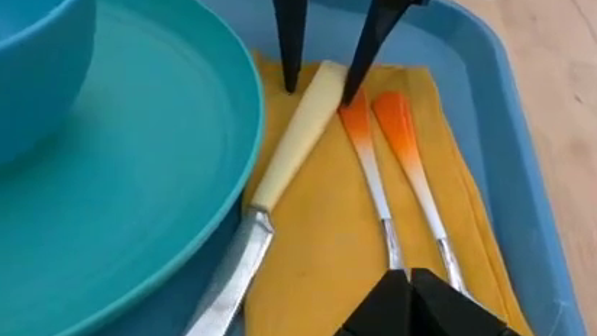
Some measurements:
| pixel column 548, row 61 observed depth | 35.5 cm. |
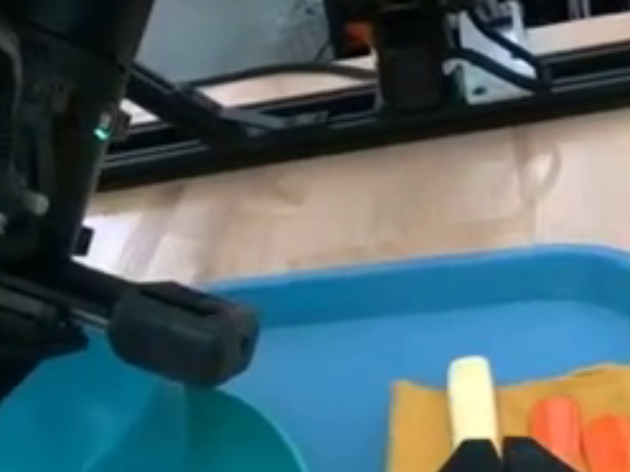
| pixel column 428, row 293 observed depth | 40.8 cm. |
